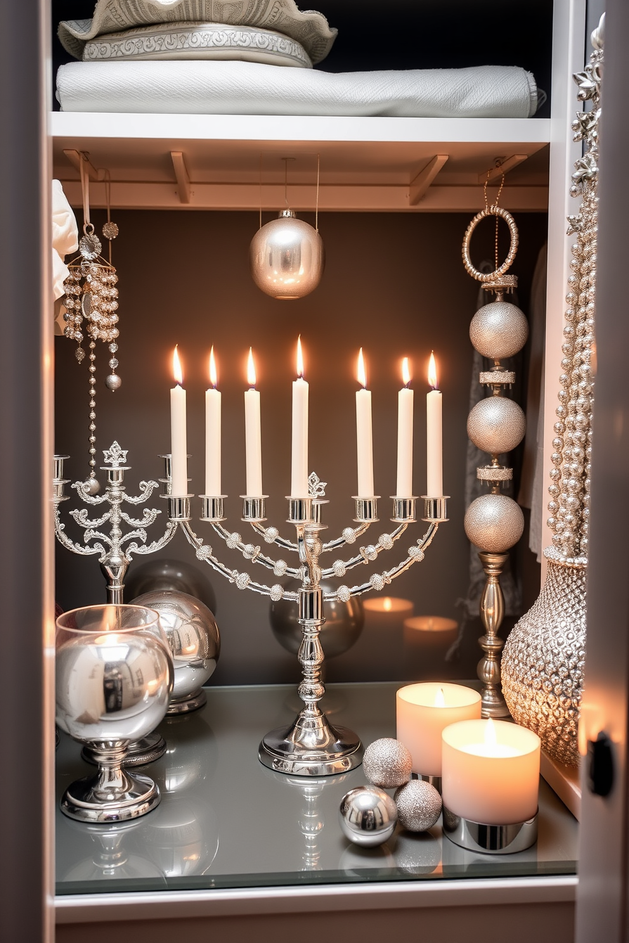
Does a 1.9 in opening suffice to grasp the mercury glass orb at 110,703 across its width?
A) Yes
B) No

B) No

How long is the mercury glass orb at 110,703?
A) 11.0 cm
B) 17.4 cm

B) 17.4 cm

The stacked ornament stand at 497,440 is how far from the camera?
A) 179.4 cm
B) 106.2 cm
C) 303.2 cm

B) 106.2 cm

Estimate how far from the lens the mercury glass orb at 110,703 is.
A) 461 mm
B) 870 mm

B) 870 mm

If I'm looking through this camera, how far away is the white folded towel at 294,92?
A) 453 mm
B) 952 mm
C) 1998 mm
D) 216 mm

B) 952 mm

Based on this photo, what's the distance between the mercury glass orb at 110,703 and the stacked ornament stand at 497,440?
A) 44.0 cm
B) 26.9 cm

A) 44.0 cm

